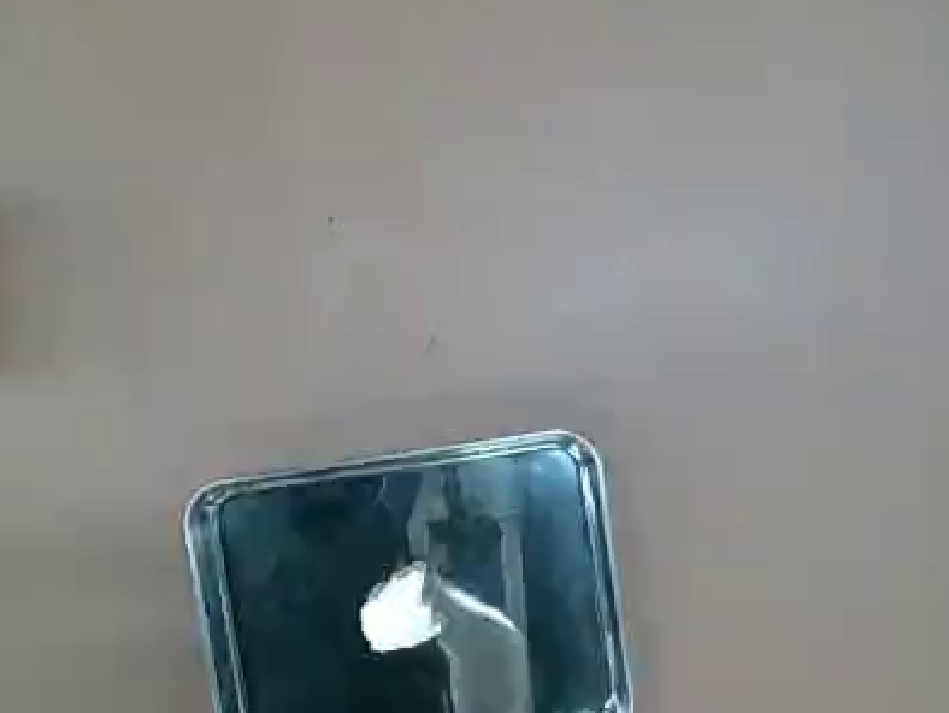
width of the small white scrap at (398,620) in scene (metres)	0.05
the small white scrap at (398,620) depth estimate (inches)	23
